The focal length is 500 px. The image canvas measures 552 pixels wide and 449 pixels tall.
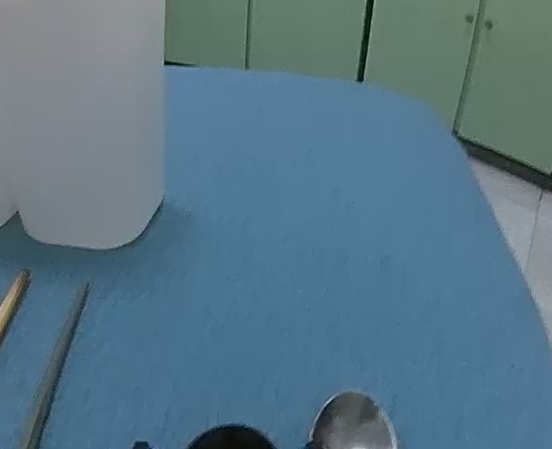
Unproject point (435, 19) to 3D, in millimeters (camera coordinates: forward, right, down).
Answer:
(1464, 513, -681)

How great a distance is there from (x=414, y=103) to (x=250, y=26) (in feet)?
5.121

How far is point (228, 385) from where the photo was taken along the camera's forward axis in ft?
0.533

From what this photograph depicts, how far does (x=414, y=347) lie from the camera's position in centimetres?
18.6

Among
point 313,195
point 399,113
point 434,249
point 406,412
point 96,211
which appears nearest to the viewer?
point 406,412

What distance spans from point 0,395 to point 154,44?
0.147 metres

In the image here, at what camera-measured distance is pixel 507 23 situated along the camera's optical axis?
1.338 meters

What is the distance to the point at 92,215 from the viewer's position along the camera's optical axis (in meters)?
0.212

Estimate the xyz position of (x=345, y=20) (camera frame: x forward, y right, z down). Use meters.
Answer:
(1.632, 0.248, -0.720)

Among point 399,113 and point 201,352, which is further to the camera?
point 399,113

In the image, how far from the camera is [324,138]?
0.338 metres

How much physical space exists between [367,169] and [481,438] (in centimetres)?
18.7

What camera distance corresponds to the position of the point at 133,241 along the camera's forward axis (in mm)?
226

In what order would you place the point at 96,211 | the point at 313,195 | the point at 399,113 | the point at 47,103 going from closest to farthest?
1. the point at 47,103
2. the point at 96,211
3. the point at 313,195
4. the point at 399,113

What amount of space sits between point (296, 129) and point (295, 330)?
19.2 centimetres

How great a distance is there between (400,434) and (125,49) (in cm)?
17.0

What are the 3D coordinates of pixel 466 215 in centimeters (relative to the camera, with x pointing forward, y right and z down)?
(27.5, 11.0, -0.9)

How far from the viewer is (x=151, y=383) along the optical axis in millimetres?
159

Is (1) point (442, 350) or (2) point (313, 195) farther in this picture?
(2) point (313, 195)

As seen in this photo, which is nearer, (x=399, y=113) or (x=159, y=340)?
(x=159, y=340)

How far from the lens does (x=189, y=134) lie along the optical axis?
32.9cm

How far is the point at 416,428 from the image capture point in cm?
15.4

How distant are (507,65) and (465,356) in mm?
1501
